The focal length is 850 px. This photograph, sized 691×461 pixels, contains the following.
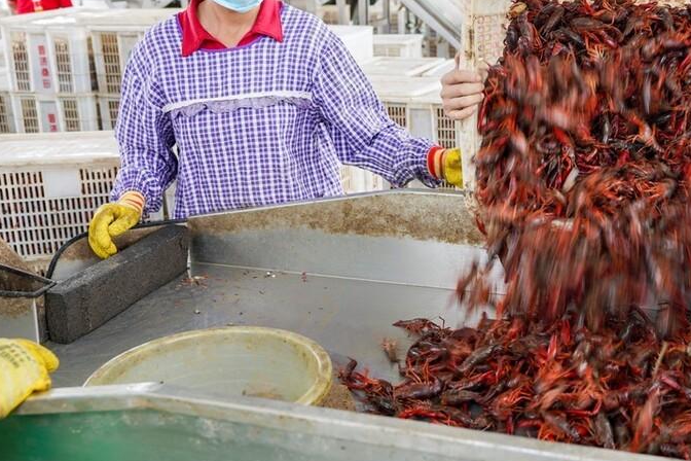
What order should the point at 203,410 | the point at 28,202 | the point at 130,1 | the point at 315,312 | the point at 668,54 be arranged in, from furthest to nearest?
the point at 130,1
the point at 28,202
the point at 315,312
the point at 668,54
the point at 203,410

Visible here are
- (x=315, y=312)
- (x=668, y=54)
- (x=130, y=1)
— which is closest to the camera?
(x=668, y=54)

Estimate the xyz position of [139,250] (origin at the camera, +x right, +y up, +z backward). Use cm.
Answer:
(-58, -5, -255)

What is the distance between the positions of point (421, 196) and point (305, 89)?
612 millimetres

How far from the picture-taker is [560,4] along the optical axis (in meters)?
2.09

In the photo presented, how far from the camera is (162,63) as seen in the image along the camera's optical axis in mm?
2826

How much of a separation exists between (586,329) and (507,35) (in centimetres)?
77

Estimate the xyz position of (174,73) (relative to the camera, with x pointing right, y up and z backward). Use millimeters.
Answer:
(-548, 508, -2811)

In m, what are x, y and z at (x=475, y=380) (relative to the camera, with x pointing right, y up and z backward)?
(0.29, -0.33, -1.92)

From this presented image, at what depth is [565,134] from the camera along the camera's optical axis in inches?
80.1

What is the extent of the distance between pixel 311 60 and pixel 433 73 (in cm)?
320

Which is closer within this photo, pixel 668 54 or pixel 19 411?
pixel 19 411

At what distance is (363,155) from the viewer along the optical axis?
2893 millimetres

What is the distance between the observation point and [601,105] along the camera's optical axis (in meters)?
2.05

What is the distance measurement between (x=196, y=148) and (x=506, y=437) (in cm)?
183

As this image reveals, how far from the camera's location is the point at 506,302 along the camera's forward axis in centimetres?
211

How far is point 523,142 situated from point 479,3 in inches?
14.4

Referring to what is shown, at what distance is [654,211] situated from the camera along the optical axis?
6.05ft

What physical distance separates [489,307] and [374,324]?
32cm

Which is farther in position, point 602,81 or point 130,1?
point 130,1

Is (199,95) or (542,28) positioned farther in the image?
(199,95)

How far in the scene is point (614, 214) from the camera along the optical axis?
6.12ft

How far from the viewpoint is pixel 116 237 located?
8.51 feet
